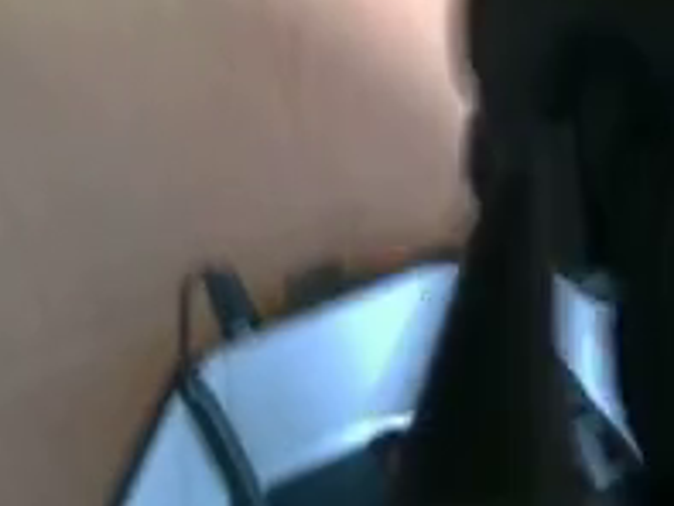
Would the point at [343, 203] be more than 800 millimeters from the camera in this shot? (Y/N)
Y
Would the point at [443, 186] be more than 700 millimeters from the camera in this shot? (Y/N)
Y
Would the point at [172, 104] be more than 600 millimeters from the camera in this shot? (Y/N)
Y
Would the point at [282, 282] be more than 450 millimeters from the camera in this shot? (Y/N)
Y
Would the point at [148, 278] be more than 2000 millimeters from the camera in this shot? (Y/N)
N
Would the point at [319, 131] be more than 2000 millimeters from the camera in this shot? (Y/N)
N
